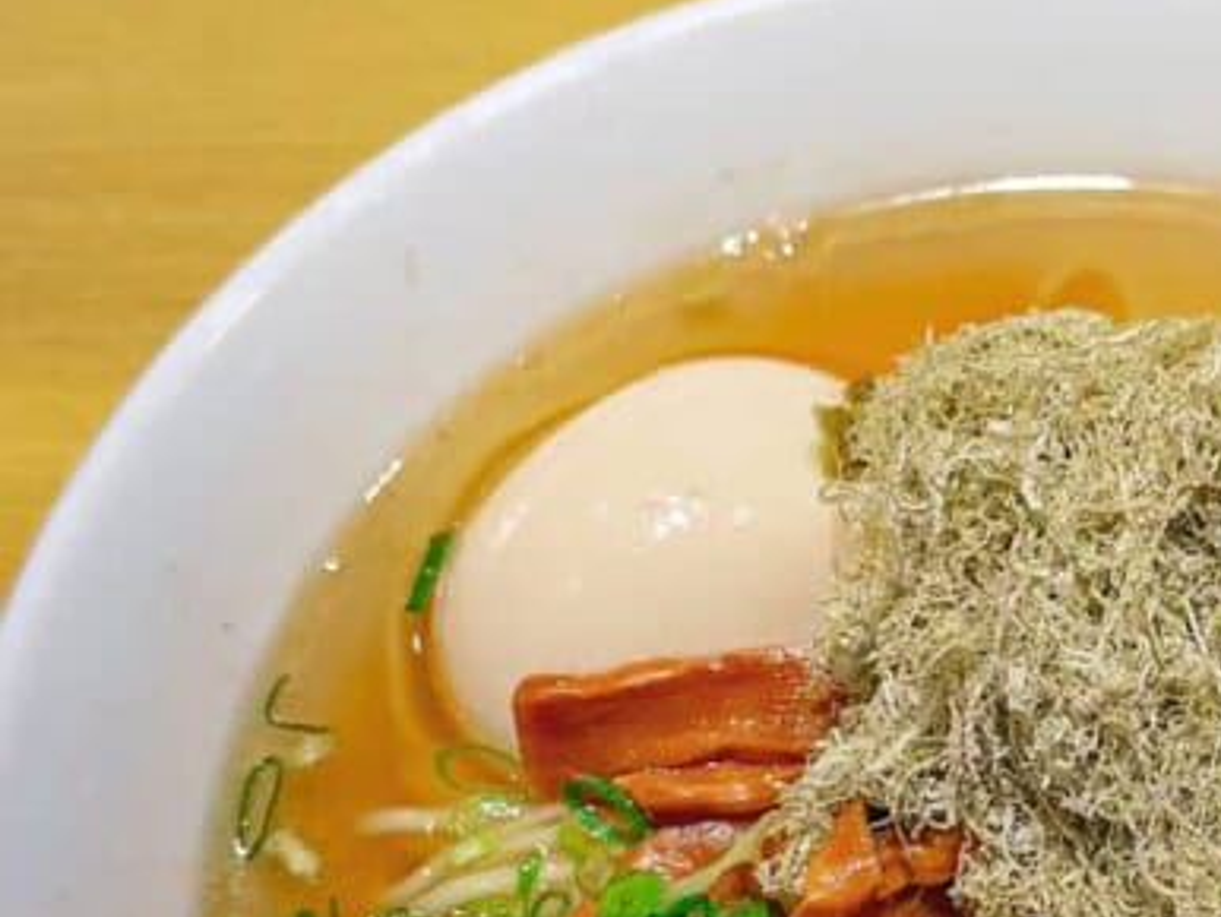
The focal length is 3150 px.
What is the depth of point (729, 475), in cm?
33.1
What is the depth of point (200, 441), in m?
0.32
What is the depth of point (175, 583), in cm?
31.4
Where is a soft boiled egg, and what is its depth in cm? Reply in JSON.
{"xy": [646, 532], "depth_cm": 32.9}
